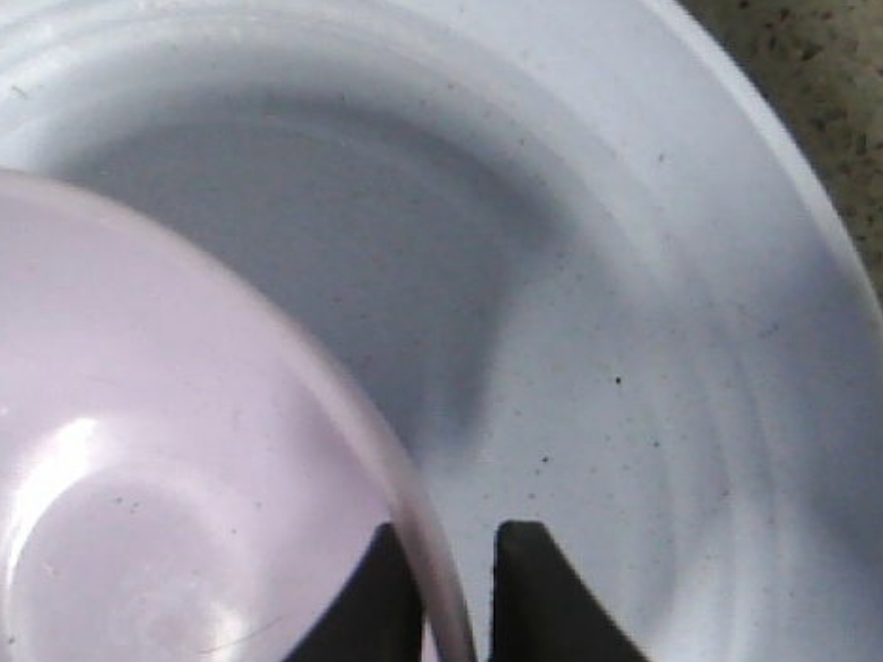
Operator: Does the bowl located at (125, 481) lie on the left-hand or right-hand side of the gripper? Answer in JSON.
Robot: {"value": "left"}
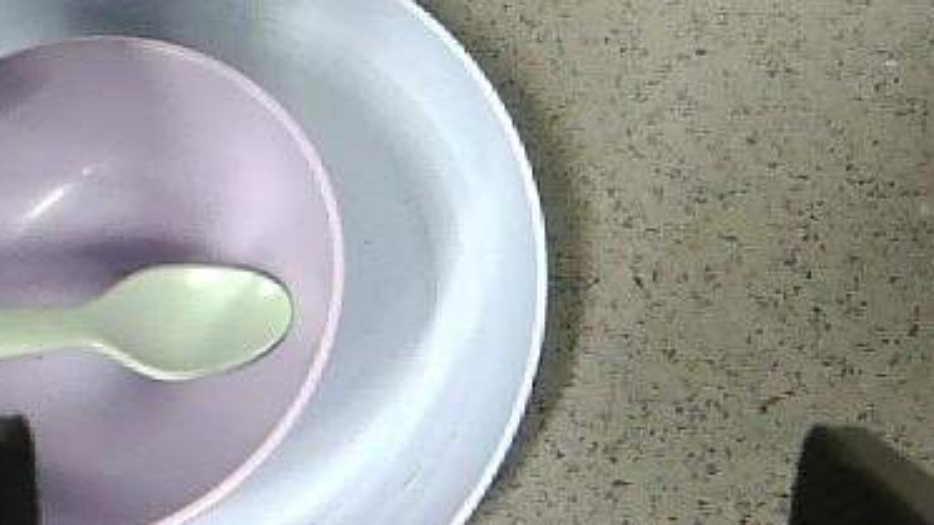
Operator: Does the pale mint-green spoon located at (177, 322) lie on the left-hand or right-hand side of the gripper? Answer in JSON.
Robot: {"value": "left"}
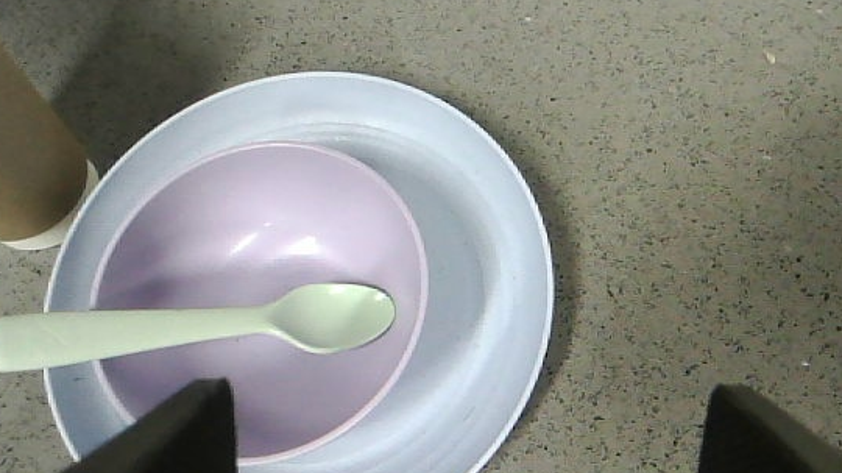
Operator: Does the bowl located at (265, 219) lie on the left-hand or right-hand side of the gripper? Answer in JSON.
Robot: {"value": "left"}
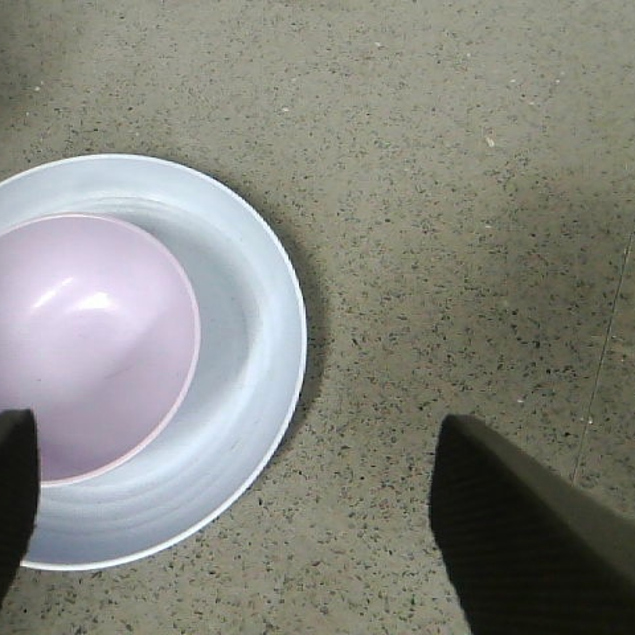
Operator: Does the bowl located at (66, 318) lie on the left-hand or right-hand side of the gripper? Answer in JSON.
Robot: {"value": "left"}
